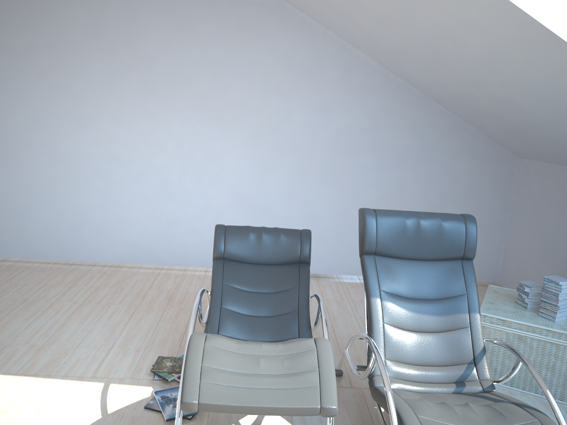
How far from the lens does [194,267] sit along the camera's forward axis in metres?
5.54

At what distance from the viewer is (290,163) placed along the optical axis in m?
5.35

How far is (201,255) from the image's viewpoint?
552cm

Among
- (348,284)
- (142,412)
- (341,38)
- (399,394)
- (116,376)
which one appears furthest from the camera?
(348,284)

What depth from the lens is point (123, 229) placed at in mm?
5422

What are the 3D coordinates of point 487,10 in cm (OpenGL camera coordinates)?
(107, 106, -257)

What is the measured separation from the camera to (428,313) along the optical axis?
2.94 meters

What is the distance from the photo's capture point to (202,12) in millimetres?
5006

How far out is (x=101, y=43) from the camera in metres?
5.03

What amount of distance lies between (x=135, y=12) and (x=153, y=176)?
5.49ft

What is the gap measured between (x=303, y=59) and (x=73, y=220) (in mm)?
3034

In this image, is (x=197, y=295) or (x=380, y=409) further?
(x=197, y=295)

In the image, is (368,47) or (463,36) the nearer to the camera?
(463,36)

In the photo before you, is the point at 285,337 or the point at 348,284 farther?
the point at 348,284

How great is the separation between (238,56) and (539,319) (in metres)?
3.67

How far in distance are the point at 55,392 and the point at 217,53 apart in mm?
3506

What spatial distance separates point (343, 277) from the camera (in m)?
5.64

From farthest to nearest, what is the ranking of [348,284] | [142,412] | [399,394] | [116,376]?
[348,284] → [116,376] → [142,412] → [399,394]

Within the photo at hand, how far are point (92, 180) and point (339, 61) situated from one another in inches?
115

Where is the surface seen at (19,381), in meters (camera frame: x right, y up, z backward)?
(-1.71, -1.09, -3.18)

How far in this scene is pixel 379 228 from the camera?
10.0 feet

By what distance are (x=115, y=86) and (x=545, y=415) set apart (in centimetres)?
469

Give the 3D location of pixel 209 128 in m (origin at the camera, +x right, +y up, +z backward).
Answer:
(-0.79, 0.90, -5.24)
